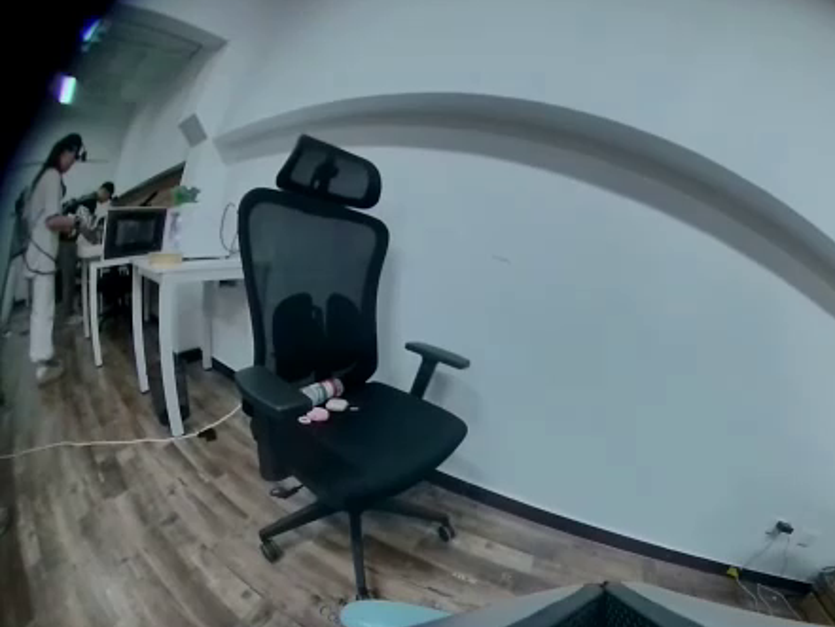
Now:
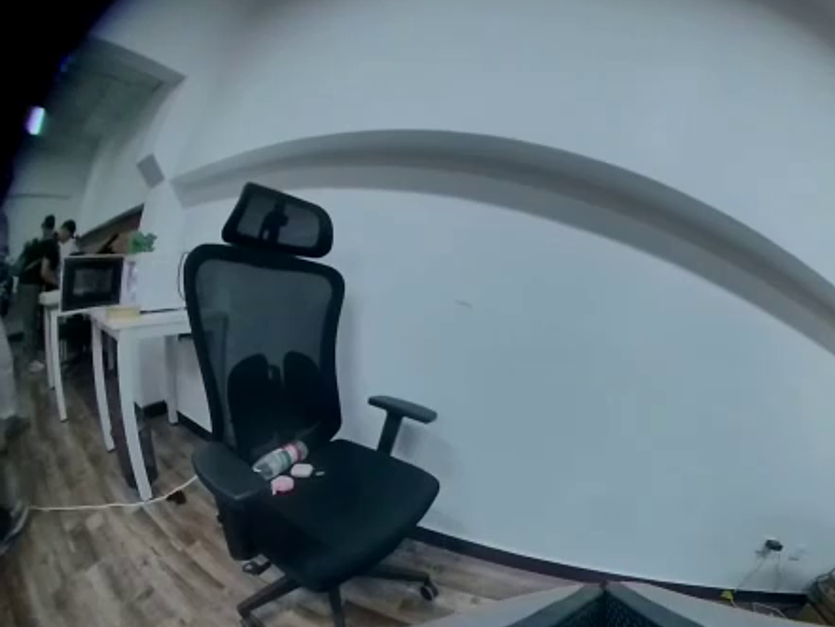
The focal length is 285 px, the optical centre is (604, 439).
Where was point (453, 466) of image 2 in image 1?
[481, 414]
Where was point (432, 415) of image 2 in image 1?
[465, 363]
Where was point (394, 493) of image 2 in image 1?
[424, 431]
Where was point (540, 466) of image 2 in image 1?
[563, 421]
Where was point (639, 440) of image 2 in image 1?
[660, 403]
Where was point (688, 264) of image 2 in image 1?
[721, 235]
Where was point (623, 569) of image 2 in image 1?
[633, 531]
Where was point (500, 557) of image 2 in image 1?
[517, 508]
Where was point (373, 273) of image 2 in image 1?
[416, 229]
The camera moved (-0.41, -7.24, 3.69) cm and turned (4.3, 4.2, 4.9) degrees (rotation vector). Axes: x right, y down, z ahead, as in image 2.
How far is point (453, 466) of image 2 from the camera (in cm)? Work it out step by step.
Match in image 1: (481, 414)
Lens distortion: too large to triangulate
Depth ≈ 101.5 cm
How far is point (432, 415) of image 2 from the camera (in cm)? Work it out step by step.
Match in image 1: (465, 363)
Lens distortion: too large to triangulate
Depth ≈ 82.3 cm
